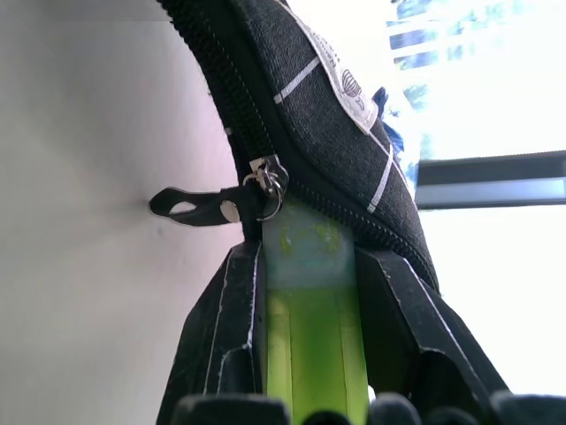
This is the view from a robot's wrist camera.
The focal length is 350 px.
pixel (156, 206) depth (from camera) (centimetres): 13.4
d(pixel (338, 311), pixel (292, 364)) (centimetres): 1.6
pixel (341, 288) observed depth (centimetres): 8.4
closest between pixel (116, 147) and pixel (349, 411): pixel (349, 411)
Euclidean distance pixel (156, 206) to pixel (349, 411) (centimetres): 9.8
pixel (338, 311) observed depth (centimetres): 8.3
